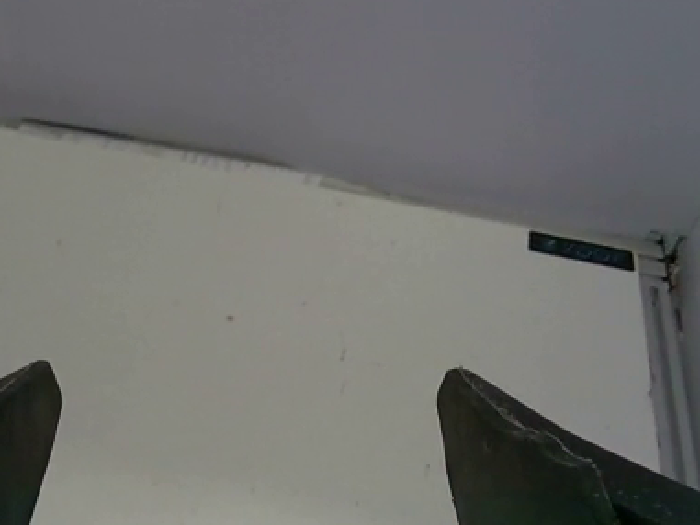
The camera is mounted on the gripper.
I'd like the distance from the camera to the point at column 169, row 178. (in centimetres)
It's about 81.2cm away.

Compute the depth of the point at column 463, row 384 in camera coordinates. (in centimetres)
It's roughly 13.8cm from the lens.

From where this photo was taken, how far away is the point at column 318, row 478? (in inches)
Depth: 22.3in.

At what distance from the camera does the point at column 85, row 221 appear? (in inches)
The point at column 85, row 221 sits about 29.5in away.

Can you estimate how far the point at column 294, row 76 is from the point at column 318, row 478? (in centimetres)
approx 43.5cm

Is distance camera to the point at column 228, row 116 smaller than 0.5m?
no

